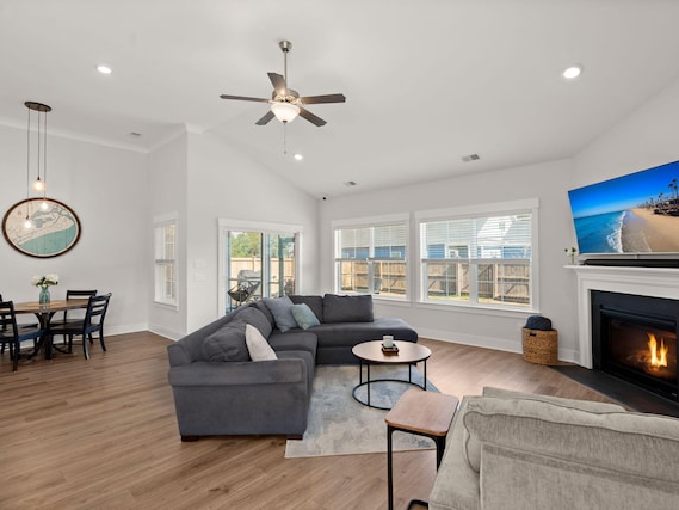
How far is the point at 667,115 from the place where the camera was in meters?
3.35

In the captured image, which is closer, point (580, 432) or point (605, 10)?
point (580, 432)

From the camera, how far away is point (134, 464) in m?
2.42

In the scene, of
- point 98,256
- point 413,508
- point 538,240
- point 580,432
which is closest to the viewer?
point 580,432

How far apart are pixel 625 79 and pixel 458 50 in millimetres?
1617

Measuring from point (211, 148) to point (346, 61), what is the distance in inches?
125

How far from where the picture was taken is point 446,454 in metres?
1.45

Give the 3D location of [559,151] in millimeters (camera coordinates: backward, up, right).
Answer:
(-4560, 1349, 2852)

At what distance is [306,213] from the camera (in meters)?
7.38

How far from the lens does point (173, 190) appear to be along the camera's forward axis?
235 inches

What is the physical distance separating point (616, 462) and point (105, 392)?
4280mm

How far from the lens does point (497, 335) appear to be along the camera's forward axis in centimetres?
526

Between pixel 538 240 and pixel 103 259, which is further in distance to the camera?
pixel 103 259

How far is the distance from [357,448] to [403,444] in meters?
0.35

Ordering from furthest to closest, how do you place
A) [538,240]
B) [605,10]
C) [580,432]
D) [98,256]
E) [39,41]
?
[98,256], [538,240], [39,41], [605,10], [580,432]

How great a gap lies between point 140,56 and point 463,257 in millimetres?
5002

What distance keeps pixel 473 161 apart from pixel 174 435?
486 centimetres

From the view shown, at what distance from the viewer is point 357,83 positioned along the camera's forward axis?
12.6 ft

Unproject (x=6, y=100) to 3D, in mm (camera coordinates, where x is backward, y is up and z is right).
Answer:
(-4758, 2057, -4444)

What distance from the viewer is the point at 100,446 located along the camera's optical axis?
2.65m

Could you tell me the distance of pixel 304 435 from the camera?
2.74 meters

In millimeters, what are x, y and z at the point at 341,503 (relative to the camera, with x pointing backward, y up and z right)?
(-2014, -1414, 15)

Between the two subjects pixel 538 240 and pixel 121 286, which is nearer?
pixel 538 240
